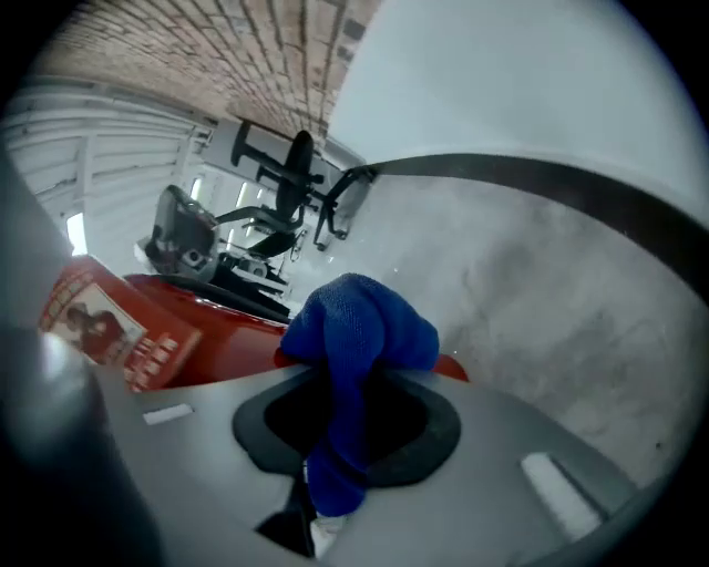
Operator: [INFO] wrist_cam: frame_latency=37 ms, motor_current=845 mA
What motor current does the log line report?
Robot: The log line reports a motor current of 845 mA.
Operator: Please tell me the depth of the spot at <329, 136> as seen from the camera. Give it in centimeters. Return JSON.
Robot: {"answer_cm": 68.6}
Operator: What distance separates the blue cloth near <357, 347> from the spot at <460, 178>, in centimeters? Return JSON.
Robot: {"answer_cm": 42.0}
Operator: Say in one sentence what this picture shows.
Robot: A blue cloth is held at the opening of a grey gripper, with a red object bearing a printed label behind it and a room with a brick wall in the background.
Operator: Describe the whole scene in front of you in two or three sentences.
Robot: A wide-angle view shows a bunched blue cloth at the grey gripper, next to a glossy red object with a picture and lettering on it. Behind them are a mottled grey floor, a white wall with a dark strip along its base, and a brick wall. Dark office-style chairs and other equipment stand farther back in the room.
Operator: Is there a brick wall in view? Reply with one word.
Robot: Yes
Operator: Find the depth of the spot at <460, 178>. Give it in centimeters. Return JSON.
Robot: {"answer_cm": 30.7}
